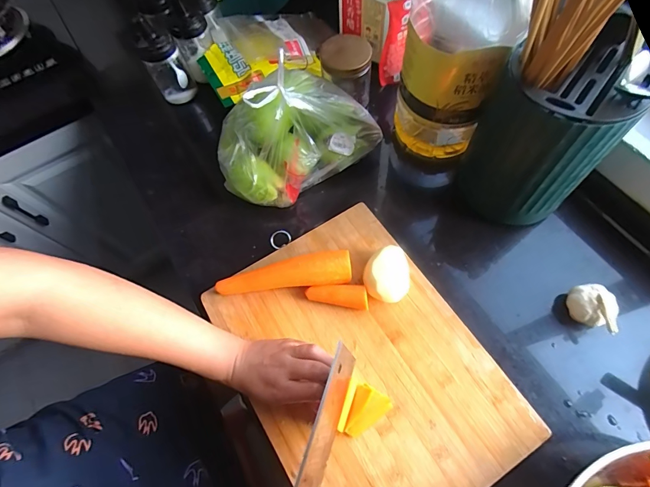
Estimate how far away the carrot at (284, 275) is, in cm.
46.9
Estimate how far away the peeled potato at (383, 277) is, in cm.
46.4
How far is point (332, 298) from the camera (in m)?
0.454
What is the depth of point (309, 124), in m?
0.434
